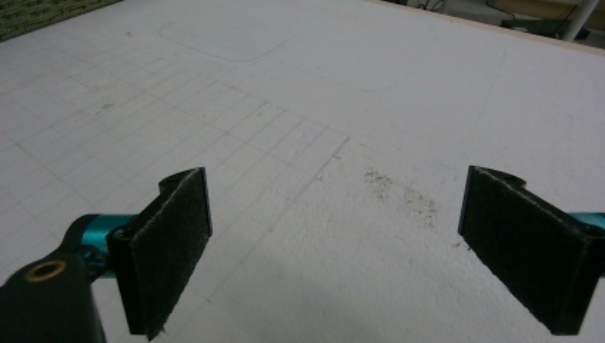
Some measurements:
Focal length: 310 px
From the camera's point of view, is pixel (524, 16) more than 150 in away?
No
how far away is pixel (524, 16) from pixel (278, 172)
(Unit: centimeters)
252.3 cm
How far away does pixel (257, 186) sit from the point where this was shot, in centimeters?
19.6 cm
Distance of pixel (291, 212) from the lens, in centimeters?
18.3 cm
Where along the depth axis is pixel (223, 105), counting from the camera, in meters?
0.255 m
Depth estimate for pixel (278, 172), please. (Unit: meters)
0.204 m
